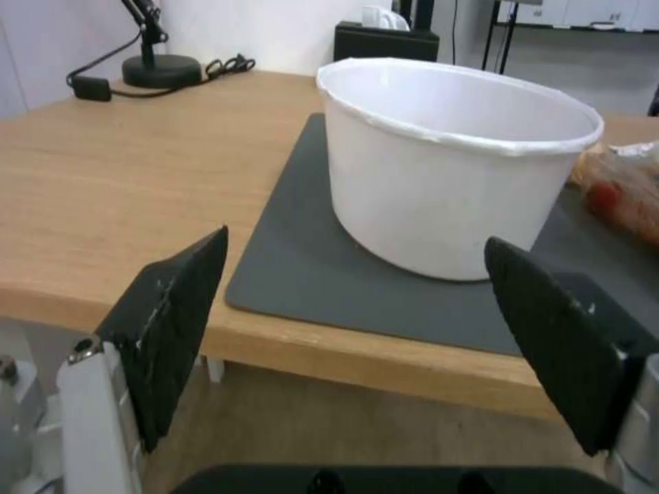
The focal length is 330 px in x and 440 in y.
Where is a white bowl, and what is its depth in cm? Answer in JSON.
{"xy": [452, 156], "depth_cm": 20.9}
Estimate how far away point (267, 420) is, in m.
1.06
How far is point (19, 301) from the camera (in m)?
0.24
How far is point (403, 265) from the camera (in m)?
0.27
